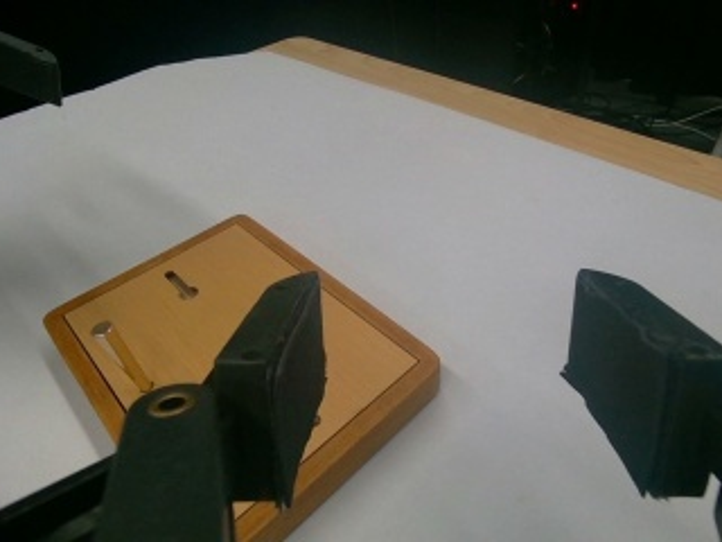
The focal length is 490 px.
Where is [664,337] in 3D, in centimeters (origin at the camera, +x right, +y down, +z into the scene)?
(4.4, 1.0, 6.8)

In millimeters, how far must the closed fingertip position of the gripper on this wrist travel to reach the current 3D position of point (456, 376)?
131

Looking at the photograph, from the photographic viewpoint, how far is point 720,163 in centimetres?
36.5

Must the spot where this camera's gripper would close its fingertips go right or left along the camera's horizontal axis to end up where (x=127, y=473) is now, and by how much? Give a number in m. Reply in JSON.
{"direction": "left", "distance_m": 0.044}

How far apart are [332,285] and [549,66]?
187.6 cm

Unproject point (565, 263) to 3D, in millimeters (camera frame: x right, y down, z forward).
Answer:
(122, -5, 282)

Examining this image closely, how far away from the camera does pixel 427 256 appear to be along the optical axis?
0.978 feet

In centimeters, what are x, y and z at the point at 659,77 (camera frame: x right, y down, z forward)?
(112.3, -72.6, 173.8)

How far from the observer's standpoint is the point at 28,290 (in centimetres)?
31.3

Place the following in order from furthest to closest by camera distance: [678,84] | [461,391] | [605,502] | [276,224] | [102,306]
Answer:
[678,84]
[276,224]
[102,306]
[461,391]
[605,502]

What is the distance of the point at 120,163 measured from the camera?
0.421 meters

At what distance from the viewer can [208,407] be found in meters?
0.066

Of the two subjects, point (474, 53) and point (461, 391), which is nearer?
point (461, 391)

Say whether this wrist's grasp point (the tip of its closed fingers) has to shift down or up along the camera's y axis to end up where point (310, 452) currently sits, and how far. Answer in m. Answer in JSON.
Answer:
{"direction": "down", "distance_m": 0.061}

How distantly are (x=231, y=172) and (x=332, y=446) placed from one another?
0.863ft

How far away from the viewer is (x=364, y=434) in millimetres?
192

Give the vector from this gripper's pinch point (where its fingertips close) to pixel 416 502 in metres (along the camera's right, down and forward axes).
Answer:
(0.003, 0.083, 0.081)

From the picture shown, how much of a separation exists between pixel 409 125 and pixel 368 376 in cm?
27.7

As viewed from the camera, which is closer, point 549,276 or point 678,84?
point 549,276

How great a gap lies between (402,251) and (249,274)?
0.304 feet

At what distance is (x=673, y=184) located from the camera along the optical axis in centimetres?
34.6

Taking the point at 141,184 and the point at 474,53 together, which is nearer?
the point at 141,184

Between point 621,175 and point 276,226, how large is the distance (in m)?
0.249

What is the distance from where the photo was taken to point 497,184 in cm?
34.8

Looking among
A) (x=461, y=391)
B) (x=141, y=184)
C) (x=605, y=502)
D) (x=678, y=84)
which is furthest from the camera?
(x=678, y=84)

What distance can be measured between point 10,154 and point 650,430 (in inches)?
20.87

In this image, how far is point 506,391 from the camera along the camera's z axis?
0.223 metres
